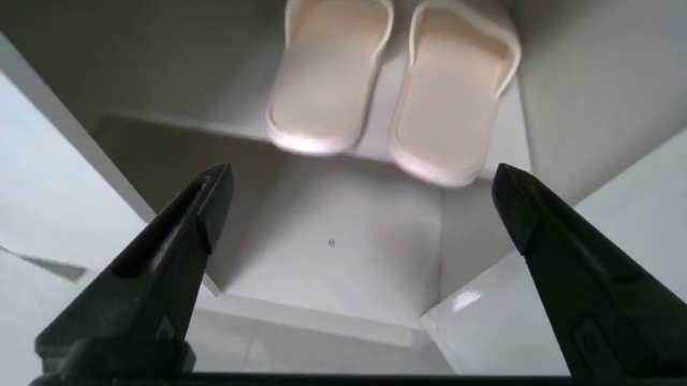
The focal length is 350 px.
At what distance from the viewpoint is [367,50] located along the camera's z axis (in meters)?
0.284

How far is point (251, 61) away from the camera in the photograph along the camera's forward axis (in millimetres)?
317

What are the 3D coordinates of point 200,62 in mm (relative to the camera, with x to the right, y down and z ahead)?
(-127, -117, 315)

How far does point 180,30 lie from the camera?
0.324 metres

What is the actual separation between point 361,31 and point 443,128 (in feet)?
0.360

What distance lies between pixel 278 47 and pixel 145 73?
118 mm

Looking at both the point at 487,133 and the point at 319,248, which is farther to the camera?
the point at 319,248

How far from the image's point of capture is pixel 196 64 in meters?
0.313

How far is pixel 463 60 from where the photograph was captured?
11.12 inches

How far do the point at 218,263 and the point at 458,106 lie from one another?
330 mm

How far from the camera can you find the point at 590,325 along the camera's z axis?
0.079 m

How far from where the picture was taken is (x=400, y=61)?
0.289 metres

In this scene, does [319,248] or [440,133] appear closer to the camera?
[440,133]

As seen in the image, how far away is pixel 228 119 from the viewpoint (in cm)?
27.4

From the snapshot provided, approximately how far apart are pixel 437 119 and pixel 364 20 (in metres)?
0.110

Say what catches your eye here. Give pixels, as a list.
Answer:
- cream slippers (326, 79)

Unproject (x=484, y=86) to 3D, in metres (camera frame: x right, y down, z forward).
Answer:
(0.114, -0.084, 0.278)
